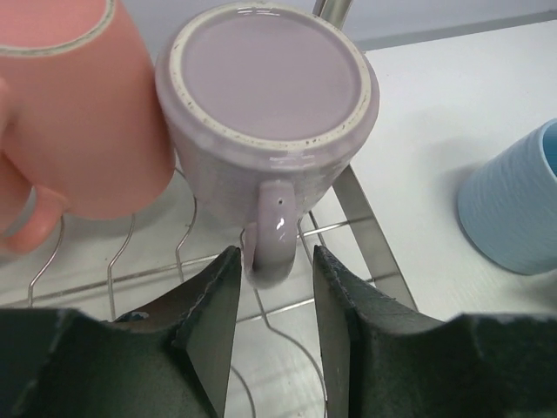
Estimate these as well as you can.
- Which way does the salmon pink mug at x=83, y=135 slide in the picture if it's pulled toward the mauve mug at x=270, y=95, left or right?
= right
- From the camera's view, is it false that the salmon pink mug at x=83, y=135 is to the right of the gripper?
= yes
